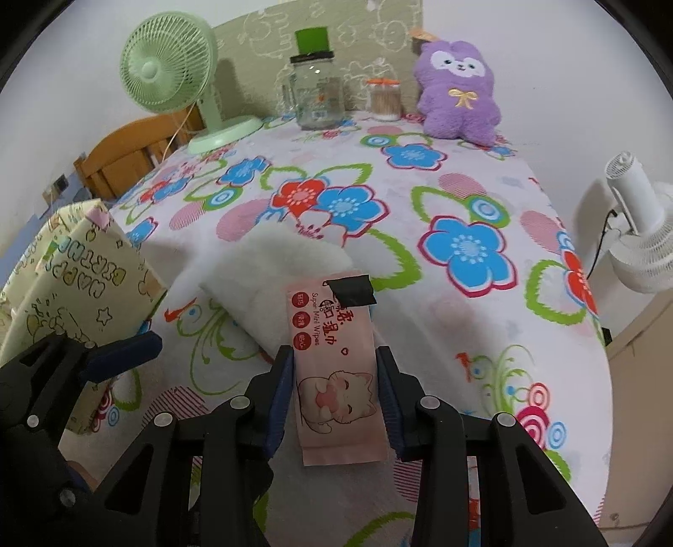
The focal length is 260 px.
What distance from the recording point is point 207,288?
160 mm

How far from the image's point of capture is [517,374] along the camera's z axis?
0.115 metres

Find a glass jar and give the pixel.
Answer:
(316, 88)

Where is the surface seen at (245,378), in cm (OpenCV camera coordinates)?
(-5.0, 5.1, 13.5)

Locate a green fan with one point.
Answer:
[176,71]

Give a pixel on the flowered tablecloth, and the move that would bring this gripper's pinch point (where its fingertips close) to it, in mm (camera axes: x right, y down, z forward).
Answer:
[462, 328], offset (74, -13, 9)

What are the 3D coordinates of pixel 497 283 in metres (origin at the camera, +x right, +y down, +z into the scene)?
(0.113, -0.003, 0.154)

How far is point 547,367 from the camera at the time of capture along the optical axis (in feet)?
0.368

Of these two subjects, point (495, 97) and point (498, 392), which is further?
point (495, 97)

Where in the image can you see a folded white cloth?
(274,277)

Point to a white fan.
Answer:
(639,227)

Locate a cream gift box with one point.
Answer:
(84, 286)

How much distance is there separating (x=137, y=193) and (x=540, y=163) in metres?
0.821

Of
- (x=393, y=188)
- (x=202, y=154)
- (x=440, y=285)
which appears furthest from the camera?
(x=202, y=154)

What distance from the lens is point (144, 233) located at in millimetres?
251

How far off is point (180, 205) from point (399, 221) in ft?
0.865

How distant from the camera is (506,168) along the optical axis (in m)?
0.257

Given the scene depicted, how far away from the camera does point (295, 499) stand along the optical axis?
0.092 meters

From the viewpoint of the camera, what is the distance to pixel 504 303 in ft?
0.474

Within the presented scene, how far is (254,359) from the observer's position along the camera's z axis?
14.2 cm

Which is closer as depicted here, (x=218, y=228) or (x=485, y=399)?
(x=485, y=399)

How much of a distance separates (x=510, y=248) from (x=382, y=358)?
15.2 centimetres

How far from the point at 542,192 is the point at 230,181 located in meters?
0.392
